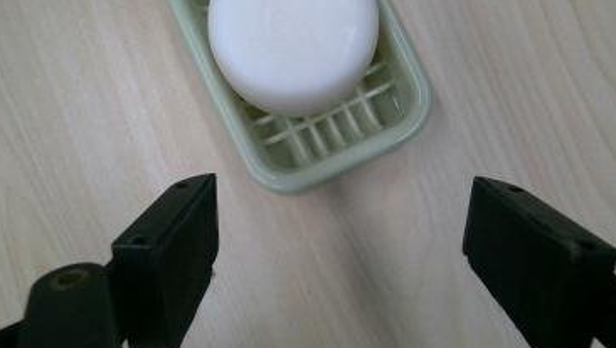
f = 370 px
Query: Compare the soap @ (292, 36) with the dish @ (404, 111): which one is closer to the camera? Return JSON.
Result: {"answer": "soap"}
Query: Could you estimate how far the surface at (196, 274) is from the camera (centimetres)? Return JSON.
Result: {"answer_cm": 8.2}
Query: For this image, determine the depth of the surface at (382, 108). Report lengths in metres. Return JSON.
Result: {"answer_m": 0.169}
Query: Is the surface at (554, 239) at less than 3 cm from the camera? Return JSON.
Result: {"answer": false}
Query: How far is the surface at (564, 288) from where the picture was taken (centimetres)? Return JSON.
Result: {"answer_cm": 6.5}
